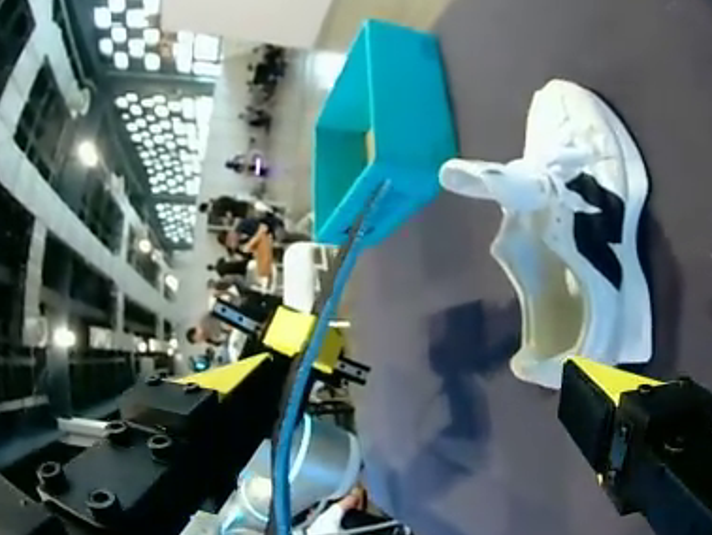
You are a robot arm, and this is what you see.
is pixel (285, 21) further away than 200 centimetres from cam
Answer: yes
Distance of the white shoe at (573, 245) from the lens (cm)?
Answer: 26.1 centimetres
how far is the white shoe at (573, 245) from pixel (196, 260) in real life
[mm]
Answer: 7348 millimetres
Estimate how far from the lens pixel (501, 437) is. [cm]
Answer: 46.3 centimetres
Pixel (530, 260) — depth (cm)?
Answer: 30.9 centimetres
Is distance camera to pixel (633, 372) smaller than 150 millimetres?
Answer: no
